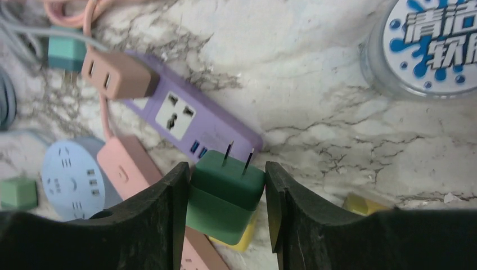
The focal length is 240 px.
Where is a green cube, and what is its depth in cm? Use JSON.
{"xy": [225, 190], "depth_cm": 13.3}
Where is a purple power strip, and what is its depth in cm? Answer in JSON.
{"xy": [188, 118], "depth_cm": 21.9}
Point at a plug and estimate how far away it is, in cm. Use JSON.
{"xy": [118, 74], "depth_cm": 18.2}
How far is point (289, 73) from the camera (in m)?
0.212
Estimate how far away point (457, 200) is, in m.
0.184
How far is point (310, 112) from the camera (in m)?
0.211
